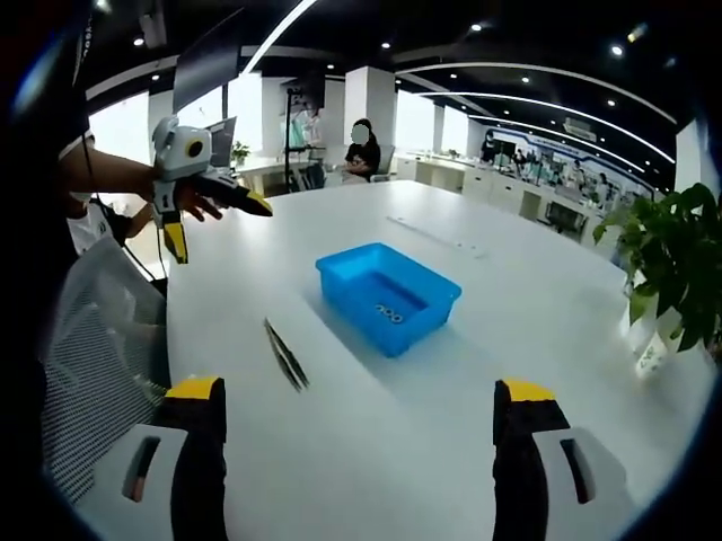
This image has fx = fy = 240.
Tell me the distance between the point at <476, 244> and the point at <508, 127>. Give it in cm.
roughly 614.7 cm

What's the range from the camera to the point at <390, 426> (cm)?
roughly 18.4 cm

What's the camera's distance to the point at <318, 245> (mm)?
roughly 495 mm

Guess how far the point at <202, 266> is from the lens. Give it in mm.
roughly 405 mm

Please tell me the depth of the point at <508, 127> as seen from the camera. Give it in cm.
roughly 427.2 cm

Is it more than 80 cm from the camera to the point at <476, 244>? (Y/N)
N

